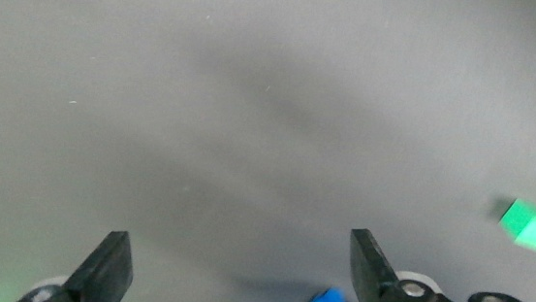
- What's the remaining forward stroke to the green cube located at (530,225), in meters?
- 0.274 meters
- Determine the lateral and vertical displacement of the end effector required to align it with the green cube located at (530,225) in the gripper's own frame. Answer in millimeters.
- right 327 millimeters and down 97 millimeters
